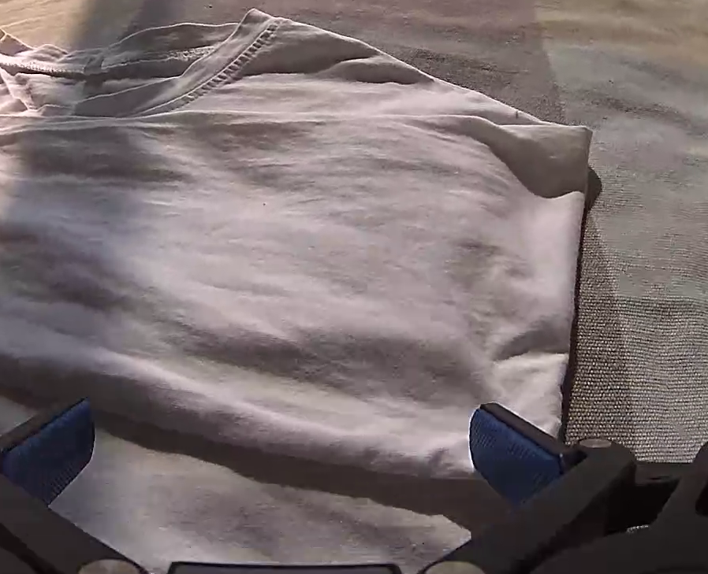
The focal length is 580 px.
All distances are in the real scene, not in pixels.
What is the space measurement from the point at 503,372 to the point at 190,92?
19.0 cm

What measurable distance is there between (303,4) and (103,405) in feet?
0.824

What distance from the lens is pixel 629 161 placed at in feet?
0.813

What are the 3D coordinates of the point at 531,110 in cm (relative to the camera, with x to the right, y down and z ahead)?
(8.6, -8.3, 26.5)

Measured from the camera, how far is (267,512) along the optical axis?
0.157 meters

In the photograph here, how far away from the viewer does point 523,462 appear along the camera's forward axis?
10.7 cm

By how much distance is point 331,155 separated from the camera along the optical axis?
0.739ft

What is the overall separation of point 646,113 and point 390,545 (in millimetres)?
244

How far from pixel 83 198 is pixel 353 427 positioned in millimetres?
144

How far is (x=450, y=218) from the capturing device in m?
0.207

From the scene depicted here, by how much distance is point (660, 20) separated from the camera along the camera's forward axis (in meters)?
0.330

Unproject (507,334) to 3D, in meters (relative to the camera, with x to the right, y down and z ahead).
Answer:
(0.049, 0.015, 0.183)

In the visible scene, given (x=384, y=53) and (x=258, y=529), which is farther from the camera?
(x=384, y=53)

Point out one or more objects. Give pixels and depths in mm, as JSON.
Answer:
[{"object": "bed", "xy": [698, 169], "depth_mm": 249}]

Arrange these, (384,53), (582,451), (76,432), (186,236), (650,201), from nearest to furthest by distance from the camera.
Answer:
(582,451)
(76,432)
(186,236)
(650,201)
(384,53)

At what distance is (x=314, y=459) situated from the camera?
16.1cm

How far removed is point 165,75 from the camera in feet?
0.893

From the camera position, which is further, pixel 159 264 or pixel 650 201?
pixel 650 201
